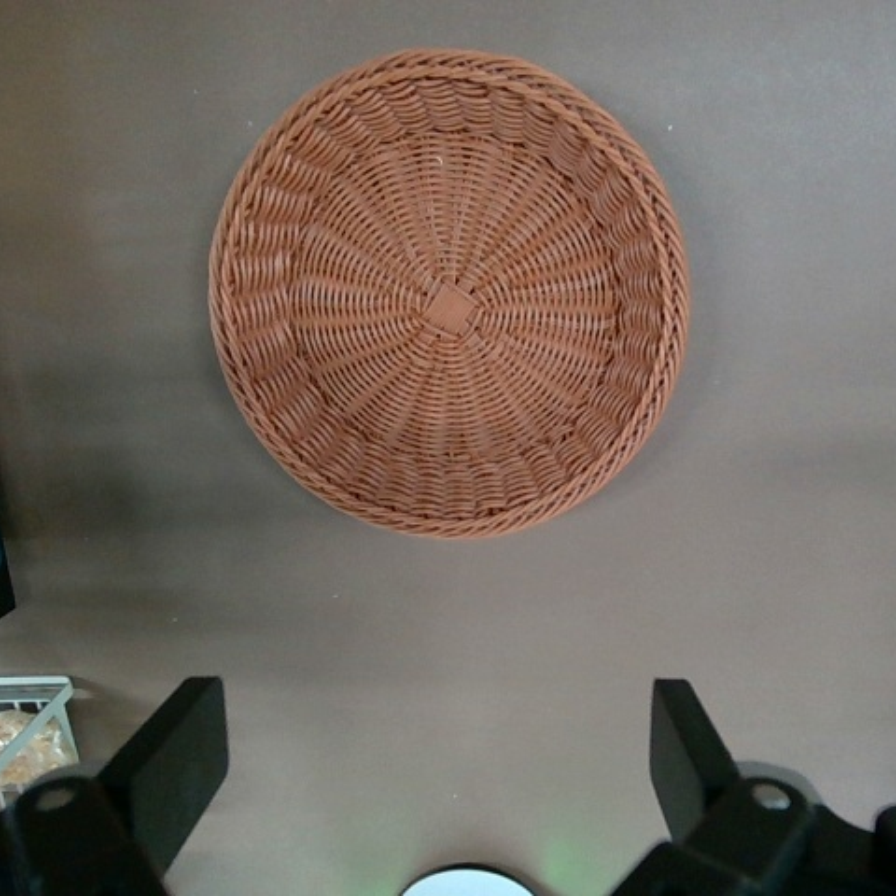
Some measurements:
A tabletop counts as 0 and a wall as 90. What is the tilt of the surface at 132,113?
0°.
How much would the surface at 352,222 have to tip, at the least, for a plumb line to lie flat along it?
84°.
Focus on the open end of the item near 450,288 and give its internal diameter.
274 mm.
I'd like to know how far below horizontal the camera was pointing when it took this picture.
71°.
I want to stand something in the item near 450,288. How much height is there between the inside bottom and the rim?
44 mm.
